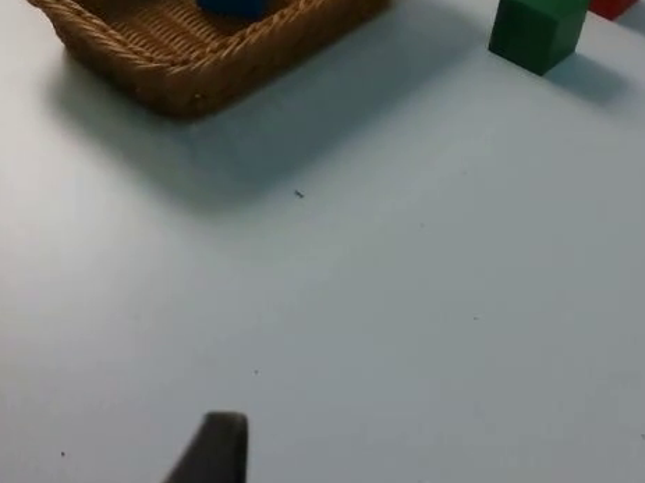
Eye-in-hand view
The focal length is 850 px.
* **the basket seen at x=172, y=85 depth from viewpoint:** 539mm.
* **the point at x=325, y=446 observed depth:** 432mm.
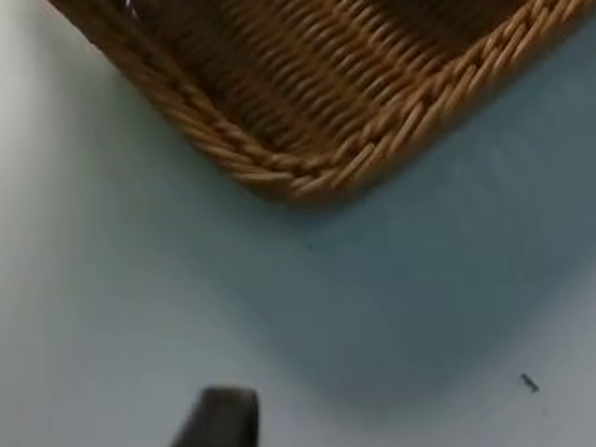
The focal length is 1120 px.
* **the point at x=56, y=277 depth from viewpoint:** 439mm.
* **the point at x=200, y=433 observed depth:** 103mm.
